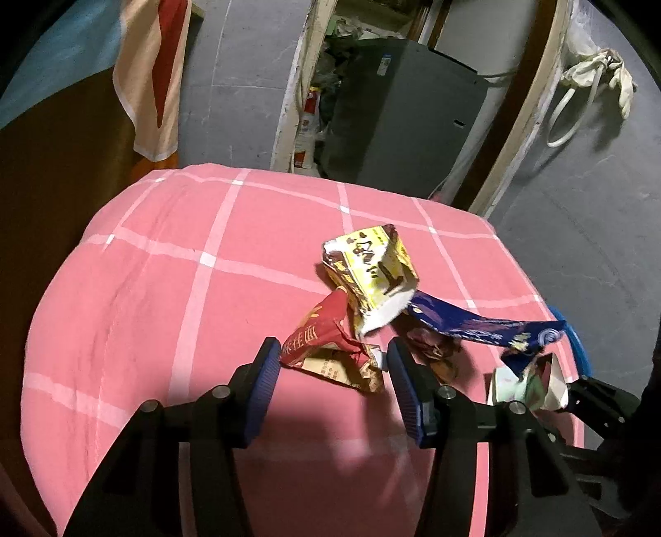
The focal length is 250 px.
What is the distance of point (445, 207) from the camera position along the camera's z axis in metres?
0.325

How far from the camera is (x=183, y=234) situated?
0.145m

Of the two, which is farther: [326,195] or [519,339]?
[326,195]

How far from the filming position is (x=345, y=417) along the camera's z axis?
0.110 metres

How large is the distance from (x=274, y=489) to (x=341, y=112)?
1.399 m

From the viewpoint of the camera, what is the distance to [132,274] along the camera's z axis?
0.110 metres

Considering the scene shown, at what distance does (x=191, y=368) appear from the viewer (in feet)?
0.327

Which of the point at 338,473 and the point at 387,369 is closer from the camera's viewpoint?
the point at 338,473

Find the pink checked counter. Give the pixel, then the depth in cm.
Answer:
(165, 289), 11.7 cm

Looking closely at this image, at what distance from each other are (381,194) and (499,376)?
239 mm

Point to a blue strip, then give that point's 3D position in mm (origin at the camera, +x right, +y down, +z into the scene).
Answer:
[475, 326], at (78, 26, 121)

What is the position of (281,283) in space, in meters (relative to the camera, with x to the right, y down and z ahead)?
(-0.032, 0.003, 0.156)

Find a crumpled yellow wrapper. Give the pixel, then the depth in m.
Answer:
(369, 273), 0.157 m

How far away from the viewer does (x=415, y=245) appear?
0.238 m

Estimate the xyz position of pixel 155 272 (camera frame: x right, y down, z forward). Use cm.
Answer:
(-10.1, -0.4, 12.0)

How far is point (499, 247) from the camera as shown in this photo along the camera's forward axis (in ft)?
0.891

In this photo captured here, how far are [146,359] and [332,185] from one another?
0.244m

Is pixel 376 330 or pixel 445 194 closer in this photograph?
pixel 376 330

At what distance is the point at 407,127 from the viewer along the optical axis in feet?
2.812

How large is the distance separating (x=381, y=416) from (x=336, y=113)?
1420 mm
